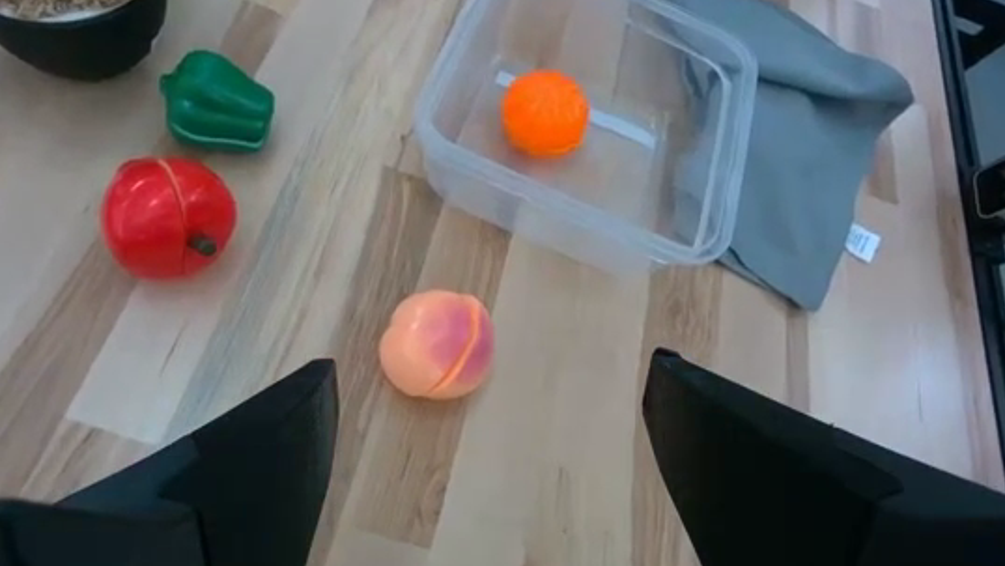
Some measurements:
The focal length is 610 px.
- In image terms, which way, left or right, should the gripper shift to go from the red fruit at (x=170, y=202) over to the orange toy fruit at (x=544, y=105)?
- Right.
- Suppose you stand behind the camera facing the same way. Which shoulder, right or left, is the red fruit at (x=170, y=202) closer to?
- Left.
